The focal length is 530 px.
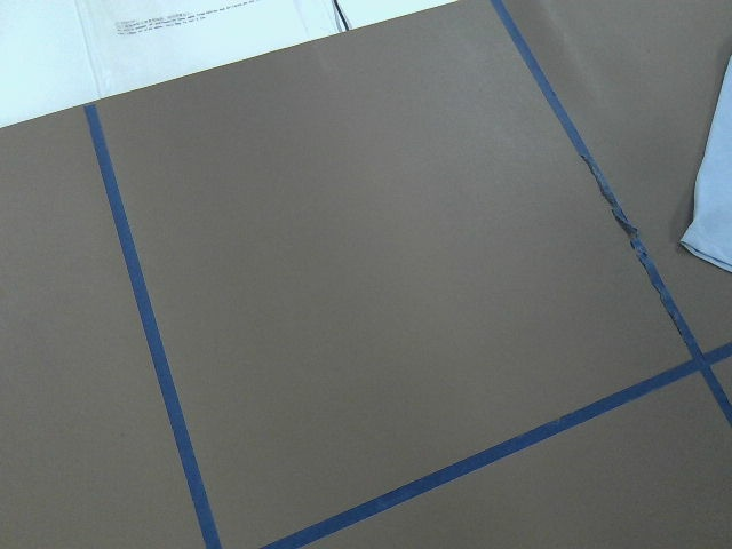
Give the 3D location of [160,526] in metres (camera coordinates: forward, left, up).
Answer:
(0.371, 0.144, -0.174)

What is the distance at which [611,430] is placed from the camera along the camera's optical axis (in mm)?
409

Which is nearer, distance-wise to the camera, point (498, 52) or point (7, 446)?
point (7, 446)

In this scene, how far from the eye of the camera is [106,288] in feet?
1.38

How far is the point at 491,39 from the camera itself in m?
0.52

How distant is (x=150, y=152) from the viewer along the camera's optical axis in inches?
18.03

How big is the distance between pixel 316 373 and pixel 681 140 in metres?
0.40

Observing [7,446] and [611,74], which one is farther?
[611,74]

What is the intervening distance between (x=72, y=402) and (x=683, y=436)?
46.4 centimetres

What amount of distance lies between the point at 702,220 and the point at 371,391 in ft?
1.08

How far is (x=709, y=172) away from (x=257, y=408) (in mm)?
450

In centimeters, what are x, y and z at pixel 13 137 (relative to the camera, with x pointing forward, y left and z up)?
(45.4, 30.3, 12.0)

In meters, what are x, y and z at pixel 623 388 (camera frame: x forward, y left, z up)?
(0.420, -0.203, -0.088)

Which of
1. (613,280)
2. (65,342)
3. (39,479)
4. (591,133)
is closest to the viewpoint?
(39,479)

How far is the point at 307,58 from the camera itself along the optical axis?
0.50 meters

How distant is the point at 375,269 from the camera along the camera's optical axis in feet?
1.44

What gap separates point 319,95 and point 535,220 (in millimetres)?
224

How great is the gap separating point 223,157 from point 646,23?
44.2 centimetres

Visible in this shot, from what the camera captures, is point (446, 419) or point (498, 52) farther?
point (498, 52)

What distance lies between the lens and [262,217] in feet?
1.46

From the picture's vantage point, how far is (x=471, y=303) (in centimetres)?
43.4

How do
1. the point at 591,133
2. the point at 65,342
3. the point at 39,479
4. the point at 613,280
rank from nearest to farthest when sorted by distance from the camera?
the point at 39,479 → the point at 65,342 → the point at 613,280 → the point at 591,133

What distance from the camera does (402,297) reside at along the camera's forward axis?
43.2 cm
